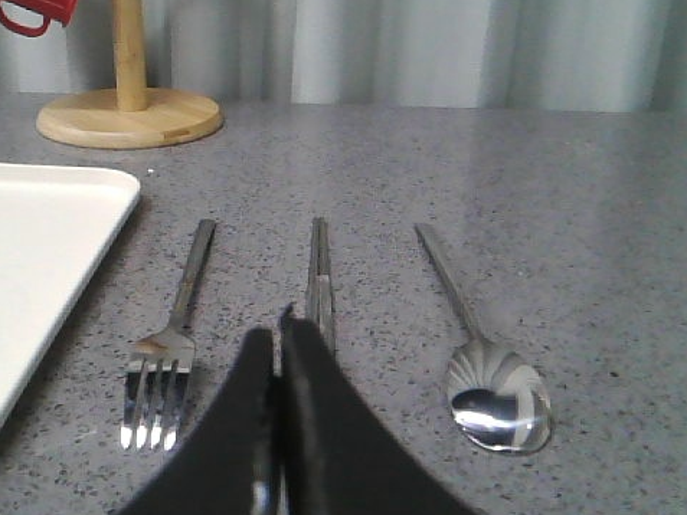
Suppose the spoon at (496, 393) gets towed away from the steel fork at (163, 357). Which side of the spoon at (496, 393) is at the back, right or left?

left

From the camera's view, which side of the spoon at (496, 393) should I push, right or left, to slide it toward the steel fork at (163, 357)?

right

